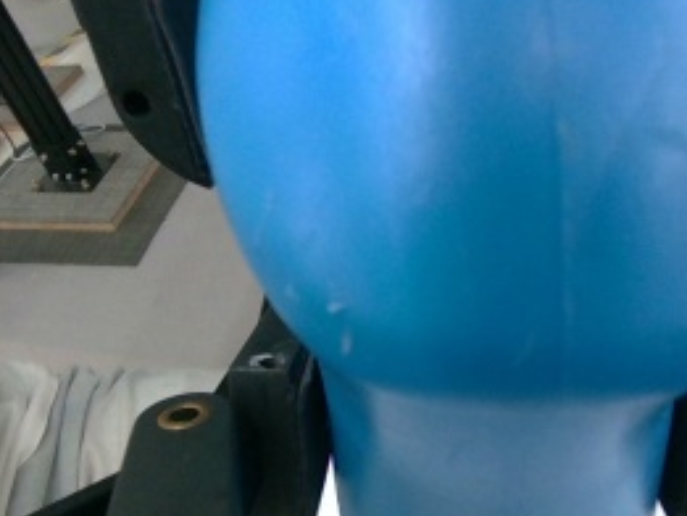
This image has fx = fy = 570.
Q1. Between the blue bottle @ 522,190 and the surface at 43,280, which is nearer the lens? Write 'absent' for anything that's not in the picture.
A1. The blue bottle @ 522,190.

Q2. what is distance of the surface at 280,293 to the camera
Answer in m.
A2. ~0.06 m.

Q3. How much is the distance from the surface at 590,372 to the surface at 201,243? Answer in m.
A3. ~1.48 m.

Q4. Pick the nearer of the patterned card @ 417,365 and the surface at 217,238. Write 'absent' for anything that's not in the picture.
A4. absent

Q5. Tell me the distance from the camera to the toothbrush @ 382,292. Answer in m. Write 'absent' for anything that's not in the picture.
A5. absent

